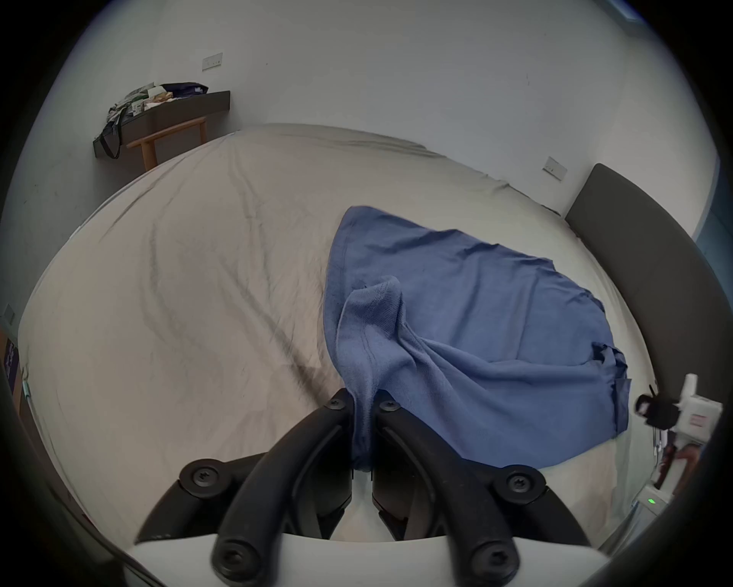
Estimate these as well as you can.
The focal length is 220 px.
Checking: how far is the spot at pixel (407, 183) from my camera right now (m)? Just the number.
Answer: 0.505
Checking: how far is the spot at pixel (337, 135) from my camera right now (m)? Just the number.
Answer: 0.785
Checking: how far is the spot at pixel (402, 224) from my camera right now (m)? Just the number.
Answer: 0.343
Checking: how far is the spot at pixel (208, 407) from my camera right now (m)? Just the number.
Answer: 0.133
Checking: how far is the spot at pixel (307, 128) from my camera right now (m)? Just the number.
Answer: 0.847
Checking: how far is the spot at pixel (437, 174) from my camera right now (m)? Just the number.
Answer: 0.652
